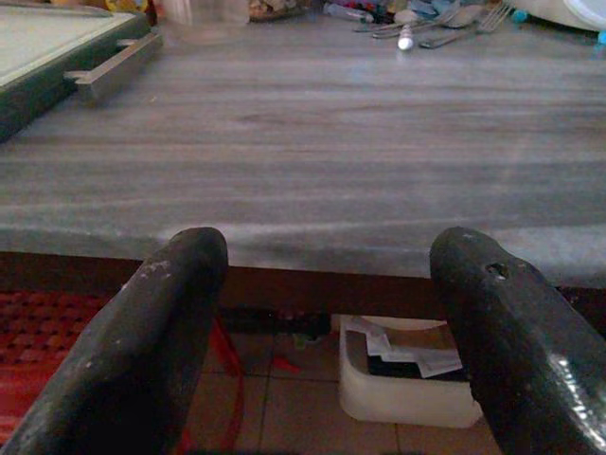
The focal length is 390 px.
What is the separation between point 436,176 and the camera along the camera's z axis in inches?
7.56

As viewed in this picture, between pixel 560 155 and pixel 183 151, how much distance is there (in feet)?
0.676

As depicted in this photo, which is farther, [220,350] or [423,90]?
[220,350]

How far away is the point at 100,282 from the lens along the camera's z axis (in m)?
0.164

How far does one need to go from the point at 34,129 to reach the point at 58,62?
7.3cm

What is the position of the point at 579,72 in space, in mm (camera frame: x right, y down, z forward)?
(242, -133, 341)

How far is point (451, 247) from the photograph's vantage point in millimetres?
91

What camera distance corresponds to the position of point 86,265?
0.159 meters

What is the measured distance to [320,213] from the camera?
0.166 meters

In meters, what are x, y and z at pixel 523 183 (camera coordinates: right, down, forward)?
(0.107, -0.020, 0.189)

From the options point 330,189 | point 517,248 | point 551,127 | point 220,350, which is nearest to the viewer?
point 517,248

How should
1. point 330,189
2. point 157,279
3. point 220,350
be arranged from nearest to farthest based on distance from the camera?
point 157,279, point 330,189, point 220,350

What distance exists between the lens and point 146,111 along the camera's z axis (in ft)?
0.816

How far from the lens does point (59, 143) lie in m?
0.211

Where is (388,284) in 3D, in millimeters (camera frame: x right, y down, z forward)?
(33, 24, 152)

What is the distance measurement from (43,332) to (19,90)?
9.70 inches

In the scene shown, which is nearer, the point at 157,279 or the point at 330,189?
the point at 157,279

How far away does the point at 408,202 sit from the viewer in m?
0.174

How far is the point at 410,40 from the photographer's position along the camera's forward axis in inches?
15.40

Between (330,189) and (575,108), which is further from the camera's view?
(575,108)

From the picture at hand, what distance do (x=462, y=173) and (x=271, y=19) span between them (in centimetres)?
38.5

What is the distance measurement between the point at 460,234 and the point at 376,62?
30.2 cm

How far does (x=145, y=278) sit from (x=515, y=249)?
13.7 centimetres
